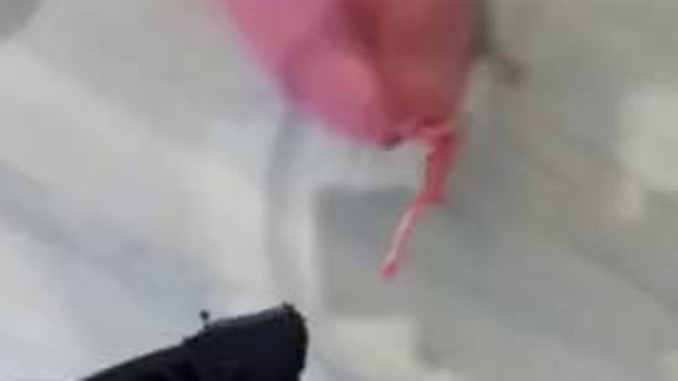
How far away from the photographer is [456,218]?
15.62 inches

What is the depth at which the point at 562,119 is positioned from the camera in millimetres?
384

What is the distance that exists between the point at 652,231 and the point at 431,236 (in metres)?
0.098

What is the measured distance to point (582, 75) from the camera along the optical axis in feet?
1.246

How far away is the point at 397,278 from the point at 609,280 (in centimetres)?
9.6

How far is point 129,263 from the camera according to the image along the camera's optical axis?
1.366ft

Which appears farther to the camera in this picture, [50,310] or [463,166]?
[50,310]

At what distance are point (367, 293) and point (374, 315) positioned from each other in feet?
0.036

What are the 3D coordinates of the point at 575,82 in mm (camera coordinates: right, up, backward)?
(101, 47, -381)

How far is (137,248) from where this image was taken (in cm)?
41.5

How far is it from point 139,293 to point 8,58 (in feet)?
0.360

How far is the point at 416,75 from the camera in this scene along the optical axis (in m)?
0.314

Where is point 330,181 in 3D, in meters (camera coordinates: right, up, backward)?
(-0.003, 0.003, -0.400)

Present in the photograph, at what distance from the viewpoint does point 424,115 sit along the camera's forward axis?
32.1 centimetres

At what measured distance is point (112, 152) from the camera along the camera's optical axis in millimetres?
409

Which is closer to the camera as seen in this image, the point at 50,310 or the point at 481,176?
the point at 481,176

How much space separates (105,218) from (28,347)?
0.069 meters

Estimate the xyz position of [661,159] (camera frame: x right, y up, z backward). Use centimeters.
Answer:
(14.1, 1.4, -38.2)

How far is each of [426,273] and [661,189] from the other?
0.364ft

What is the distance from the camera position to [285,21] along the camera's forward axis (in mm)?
331
